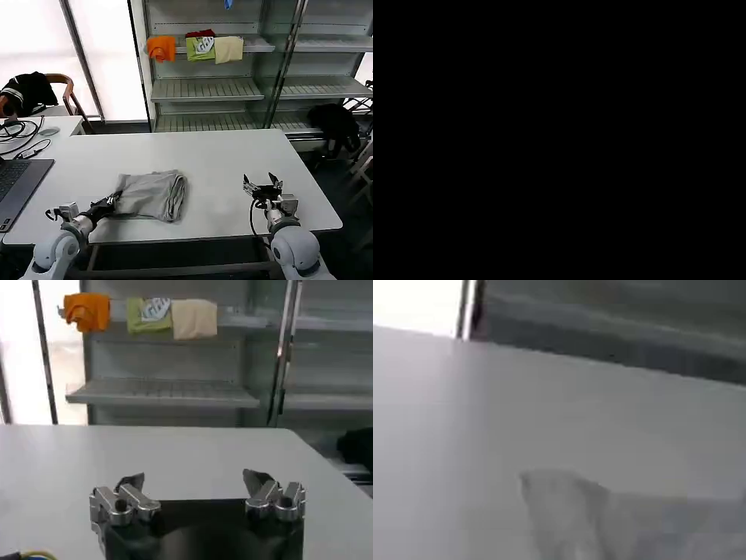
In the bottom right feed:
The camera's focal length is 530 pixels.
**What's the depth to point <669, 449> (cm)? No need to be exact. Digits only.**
42

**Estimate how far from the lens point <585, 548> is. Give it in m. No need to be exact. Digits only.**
0.24

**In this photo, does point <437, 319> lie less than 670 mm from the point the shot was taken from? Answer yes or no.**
no

